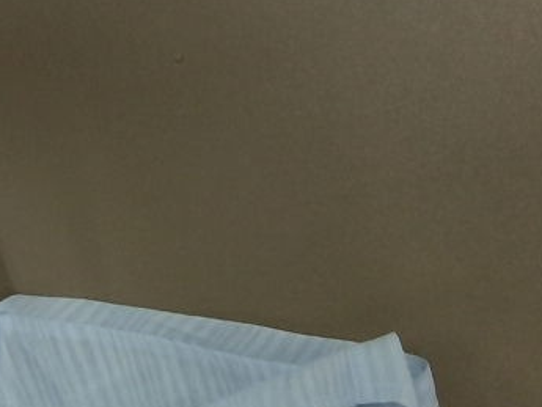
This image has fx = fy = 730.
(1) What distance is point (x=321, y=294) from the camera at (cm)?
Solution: about 27.1 centimetres
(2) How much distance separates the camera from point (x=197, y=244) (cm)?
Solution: about 28.3 centimetres
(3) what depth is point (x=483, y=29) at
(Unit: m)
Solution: about 0.271 metres
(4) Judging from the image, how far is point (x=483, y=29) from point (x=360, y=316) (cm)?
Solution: about 11.6 centimetres
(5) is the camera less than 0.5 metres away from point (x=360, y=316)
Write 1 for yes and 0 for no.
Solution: 1
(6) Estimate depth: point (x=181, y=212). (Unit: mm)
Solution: about 286 millimetres
